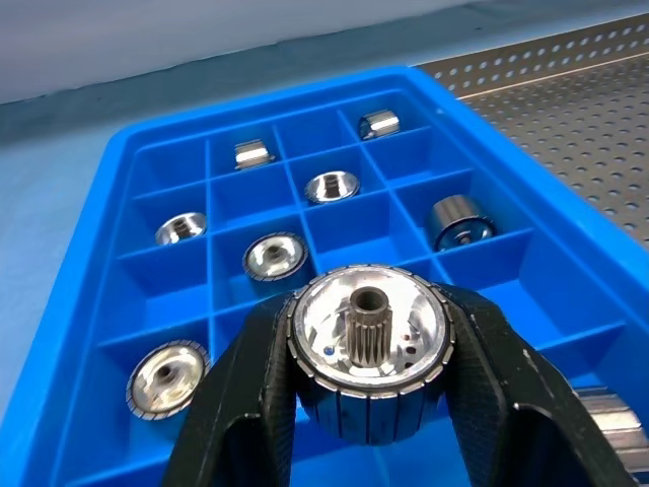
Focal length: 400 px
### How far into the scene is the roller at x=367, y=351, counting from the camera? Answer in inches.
3.1 inches

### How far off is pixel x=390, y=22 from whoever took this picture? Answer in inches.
21.6 inches

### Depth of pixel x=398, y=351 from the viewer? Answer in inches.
3.2 inches

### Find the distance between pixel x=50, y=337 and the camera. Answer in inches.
5.8 inches

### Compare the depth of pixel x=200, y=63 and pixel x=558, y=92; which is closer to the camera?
pixel x=558, y=92

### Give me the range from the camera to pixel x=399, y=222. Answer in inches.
8.6 inches

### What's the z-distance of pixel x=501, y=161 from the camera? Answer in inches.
7.9 inches

